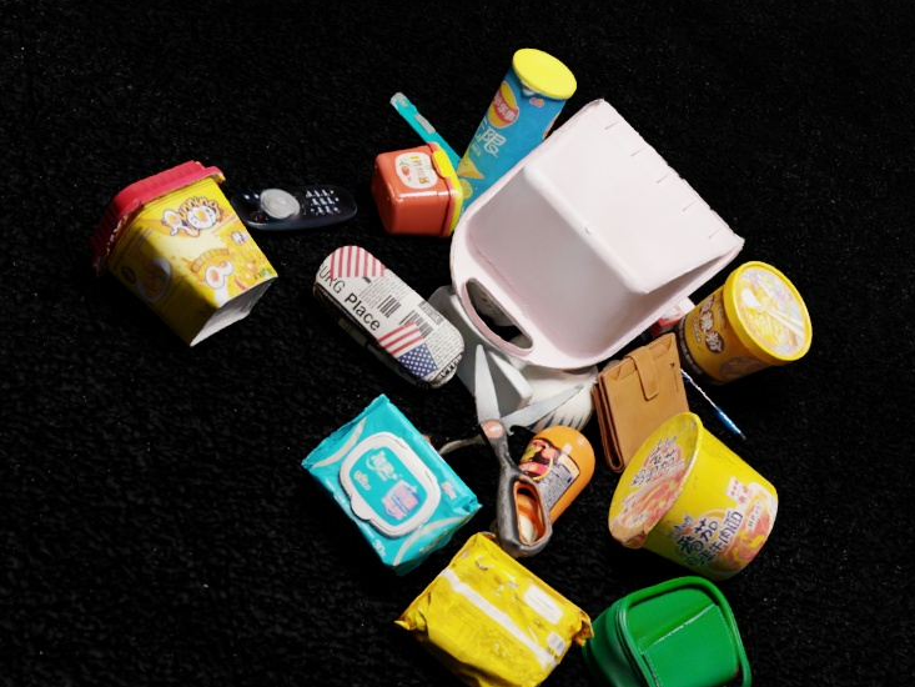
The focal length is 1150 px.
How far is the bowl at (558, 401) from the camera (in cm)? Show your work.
Endpoints: (503, 423), (597, 371)
Real size: about 10.7 cm
Size in pixels = sqrt((597 - 503)^2 + (423 - 371)^2) = 107 px
Depth = focal length * real size / size in pixels = 1150 * 10.7 / 107 = 115.0 cm
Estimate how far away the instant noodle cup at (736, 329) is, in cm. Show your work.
Endpoints: (677, 343), (806, 304)
Real size: about 15.0 cm
Size in pixels = sqrt((806 - 677)^2 + (343 - 304)^2) = 135 px
Depth = focal length * real size / size in pixels = 1150 * 15.0 / 135 = 127.8 cm
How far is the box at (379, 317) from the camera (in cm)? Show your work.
Endpoints: (322, 262), (454, 375)
Real size: about 16.5 cm
Size in pixels = sqrt((454 - 322)^2 + (375 - 262)^2) = 174 px
Depth = focal length * real size / size in pixels = 1150 * 16.5 / 174 = 109.1 cm
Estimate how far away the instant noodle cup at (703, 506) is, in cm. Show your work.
Endpoints: (634, 454), (750, 562)
Real size: about 15.0 cm
Size in pixels = sqrt((750 - 634)^2 + (562 - 454)^2) = 158 px
Depth = focal length * real size / size in pixels = 1150 * 15.0 / 158 = 109.2 cm
